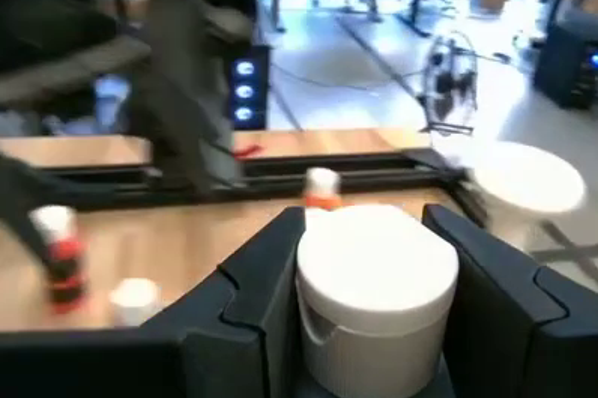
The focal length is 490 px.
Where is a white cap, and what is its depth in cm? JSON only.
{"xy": [376, 275], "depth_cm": 7.7}
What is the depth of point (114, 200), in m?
0.572
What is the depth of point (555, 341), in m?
0.057
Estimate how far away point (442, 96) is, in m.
2.474
